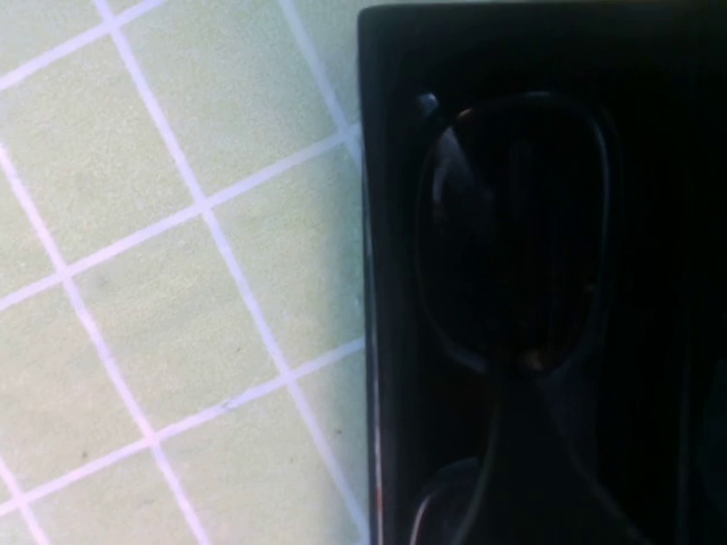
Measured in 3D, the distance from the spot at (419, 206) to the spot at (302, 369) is 5.0 centimeters.
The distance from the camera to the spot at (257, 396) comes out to 17.4 centimeters.
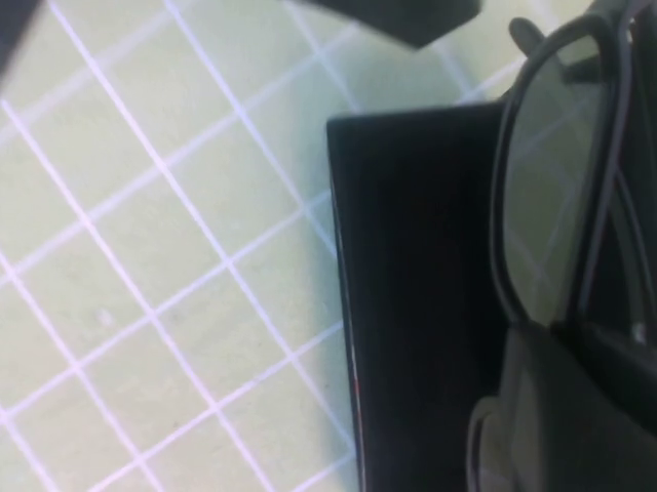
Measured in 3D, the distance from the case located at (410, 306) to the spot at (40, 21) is 19.3 centimeters.
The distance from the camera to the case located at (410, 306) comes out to 23.6 centimeters.
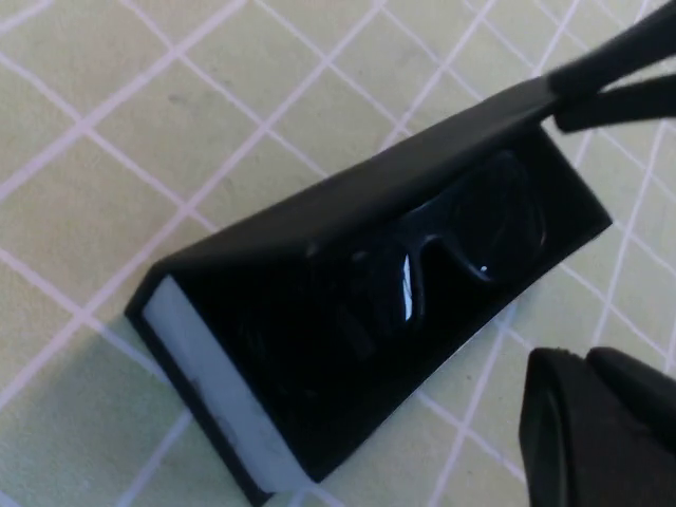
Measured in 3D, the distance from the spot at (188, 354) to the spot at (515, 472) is 11.9 centimeters.
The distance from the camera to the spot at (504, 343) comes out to 23.6 centimeters.
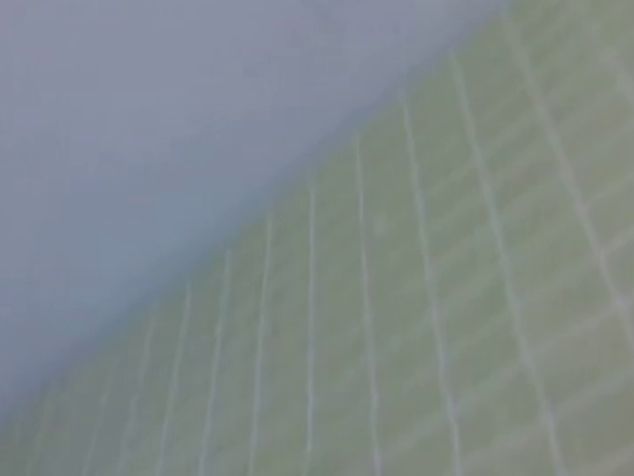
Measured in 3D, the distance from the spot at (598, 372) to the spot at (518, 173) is 18.8 centimeters.
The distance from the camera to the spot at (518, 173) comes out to 63.2 centimeters.
